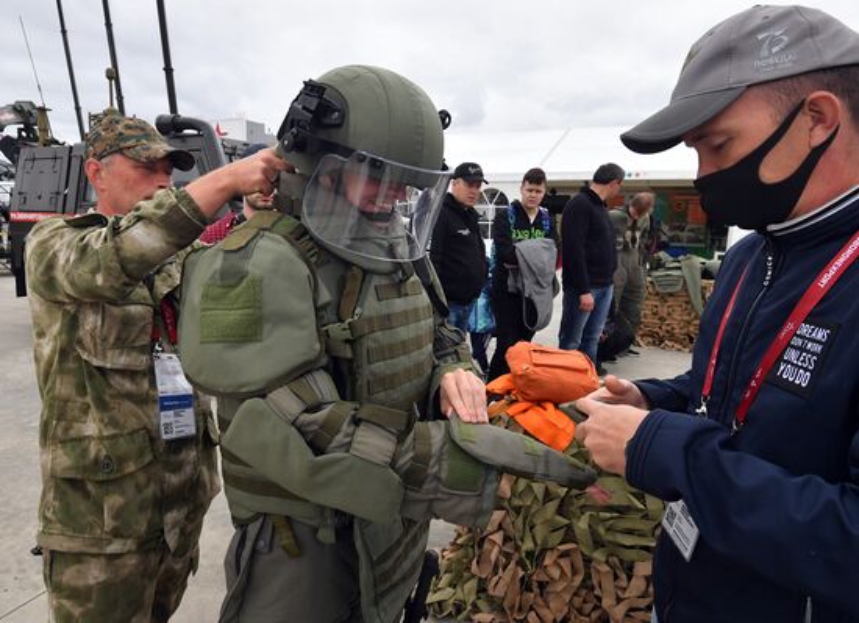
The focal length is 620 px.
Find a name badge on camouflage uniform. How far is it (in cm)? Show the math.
Position in the image: (174, 398)
Edges: (166, 353), (180, 437)
Size in the image = sqrt((180 - 166)**2 + (437 - 353)**2) = 85 px
Physical size ~ 15.0 cm
Depth = focal length * physical size / size in the image = 620 * 15.0 / 85 = 109.4 cm
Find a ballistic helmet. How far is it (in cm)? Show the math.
Position in the image: (367, 164)
Edges: (344, 67), (389, 267)
Size in the image = sqrt((389 - 344)**2 + (267 - 67)**2) = 205 px
Physical size ~ 28.8 cm
Depth = focal length * physical size / size in the image = 620 * 28.8 / 205 = 87.1 cm
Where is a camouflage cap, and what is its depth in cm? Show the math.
Position in the image: (133, 141)
Edges: (89, 130), (192, 156)
Size in the image = sqrt((192 - 89)**2 + (156 - 130)**2) = 106 px
Physical size ~ 19.7 cm
Depth = focal length * physical size / size in the image = 620 * 19.7 / 106 = 115.2 cm
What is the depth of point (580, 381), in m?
1.197
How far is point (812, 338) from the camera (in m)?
0.681
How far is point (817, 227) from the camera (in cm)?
70.9
